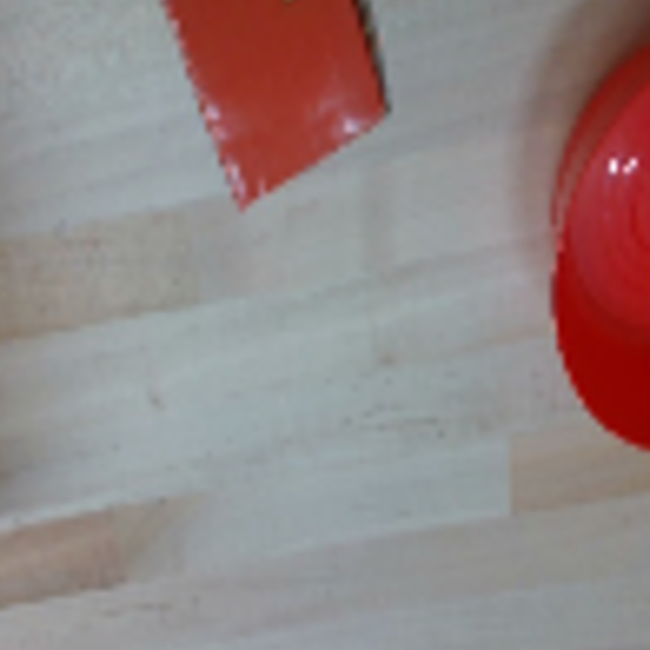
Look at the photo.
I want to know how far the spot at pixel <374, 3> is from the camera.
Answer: 32.6 cm.
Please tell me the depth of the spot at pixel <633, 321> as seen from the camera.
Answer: 35.8 cm.
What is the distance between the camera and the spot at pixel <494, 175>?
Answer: 34.6 cm.
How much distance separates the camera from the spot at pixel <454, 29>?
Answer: 32.8 cm.
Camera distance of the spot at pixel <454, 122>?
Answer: 34.0 cm.
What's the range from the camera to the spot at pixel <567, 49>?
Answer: 32.9 cm.
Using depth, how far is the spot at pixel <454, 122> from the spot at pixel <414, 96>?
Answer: 1.9 cm.
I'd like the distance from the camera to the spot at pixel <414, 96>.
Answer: 33.7 cm.
